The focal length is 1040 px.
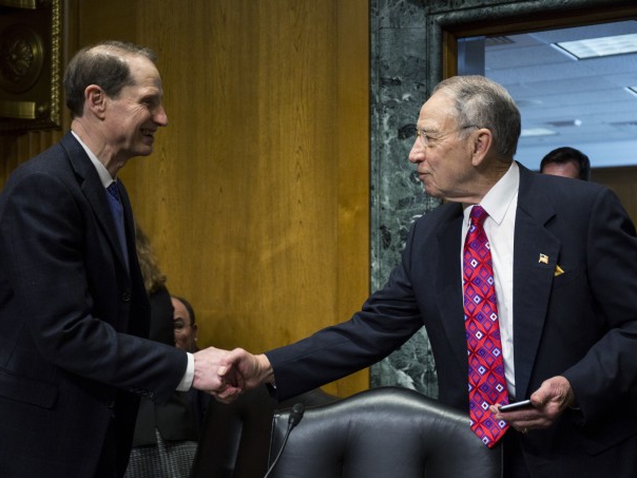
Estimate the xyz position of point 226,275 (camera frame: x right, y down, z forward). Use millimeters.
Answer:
(-436, 174, 4908)

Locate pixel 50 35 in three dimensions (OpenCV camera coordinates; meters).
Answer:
(-1.37, -1.04, 5.30)

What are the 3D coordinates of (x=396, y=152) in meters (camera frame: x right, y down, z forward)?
(0.33, -0.37, 4.45)

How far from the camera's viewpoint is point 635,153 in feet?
48.5

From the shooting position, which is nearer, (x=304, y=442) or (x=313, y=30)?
(x=304, y=442)

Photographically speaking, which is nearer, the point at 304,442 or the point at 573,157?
the point at 304,442

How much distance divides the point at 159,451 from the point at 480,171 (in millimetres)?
1817

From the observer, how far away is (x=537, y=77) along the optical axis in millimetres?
9991

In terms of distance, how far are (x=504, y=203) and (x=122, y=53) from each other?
1.13 m

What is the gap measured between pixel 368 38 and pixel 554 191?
2.07 m

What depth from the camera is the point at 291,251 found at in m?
4.72

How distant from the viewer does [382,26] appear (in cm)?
449

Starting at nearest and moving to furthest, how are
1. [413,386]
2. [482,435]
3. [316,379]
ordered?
[482,435]
[316,379]
[413,386]

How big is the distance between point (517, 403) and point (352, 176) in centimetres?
240

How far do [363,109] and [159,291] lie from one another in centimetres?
119

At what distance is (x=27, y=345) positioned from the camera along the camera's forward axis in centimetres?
252

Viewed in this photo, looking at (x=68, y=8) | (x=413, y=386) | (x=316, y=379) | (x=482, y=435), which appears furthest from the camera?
(x=68, y=8)

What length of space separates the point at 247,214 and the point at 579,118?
8497 mm

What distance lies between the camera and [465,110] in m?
2.78

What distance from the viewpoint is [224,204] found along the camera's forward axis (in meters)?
4.92

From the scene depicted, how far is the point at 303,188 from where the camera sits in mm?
4693

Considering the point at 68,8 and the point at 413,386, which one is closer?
the point at 413,386

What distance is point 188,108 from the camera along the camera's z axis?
5016mm
